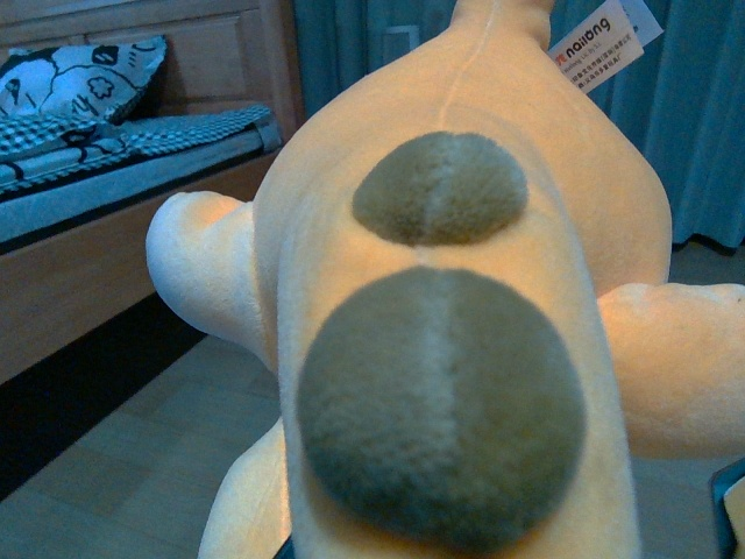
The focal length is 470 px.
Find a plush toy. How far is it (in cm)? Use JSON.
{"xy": [431, 352], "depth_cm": 6.7}
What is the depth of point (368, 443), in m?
0.065
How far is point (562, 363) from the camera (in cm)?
7.3
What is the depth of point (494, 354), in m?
0.069
